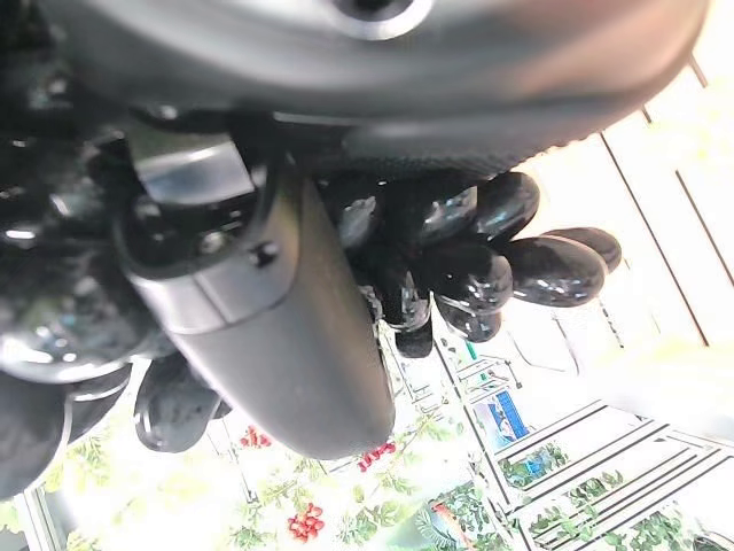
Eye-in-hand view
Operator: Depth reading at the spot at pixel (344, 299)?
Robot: 7.2 centimetres
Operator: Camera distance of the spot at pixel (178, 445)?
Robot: 9.4 centimetres
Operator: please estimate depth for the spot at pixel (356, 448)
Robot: 8.8 centimetres
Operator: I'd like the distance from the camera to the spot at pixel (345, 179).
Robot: 7.8 centimetres
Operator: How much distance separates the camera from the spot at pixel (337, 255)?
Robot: 7.2 centimetres
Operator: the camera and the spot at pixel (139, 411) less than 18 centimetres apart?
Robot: yes
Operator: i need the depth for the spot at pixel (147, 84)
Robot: 5.2 centimetres
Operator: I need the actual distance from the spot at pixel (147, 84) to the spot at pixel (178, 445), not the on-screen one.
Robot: 8.7 centimetres
